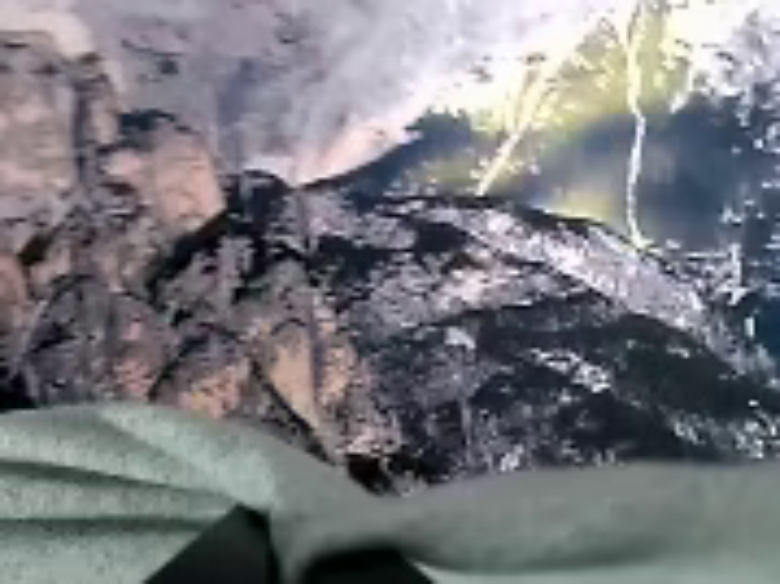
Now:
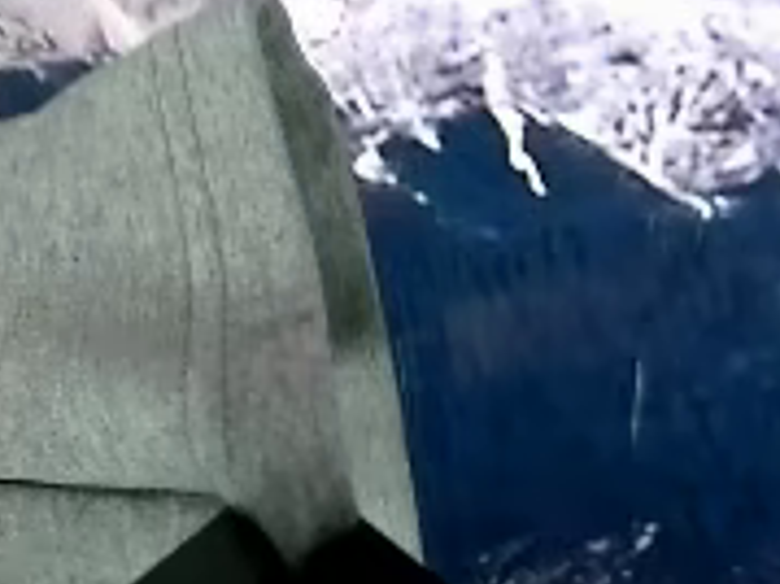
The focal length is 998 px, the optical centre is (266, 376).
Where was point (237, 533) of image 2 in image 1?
on the gripper
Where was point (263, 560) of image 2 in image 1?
on the gripper
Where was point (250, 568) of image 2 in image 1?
on the gripper
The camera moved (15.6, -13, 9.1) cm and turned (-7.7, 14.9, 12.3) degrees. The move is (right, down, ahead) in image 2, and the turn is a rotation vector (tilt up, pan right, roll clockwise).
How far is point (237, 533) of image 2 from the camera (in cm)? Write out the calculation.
Match in image 1: it moves with the camera, so can't triangulate
Depth ~ 14.0 cm
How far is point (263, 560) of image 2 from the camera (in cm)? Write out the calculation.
Match in image 1: it moves with the camera, so can't triangulate
Depth ~ 13.6 cm
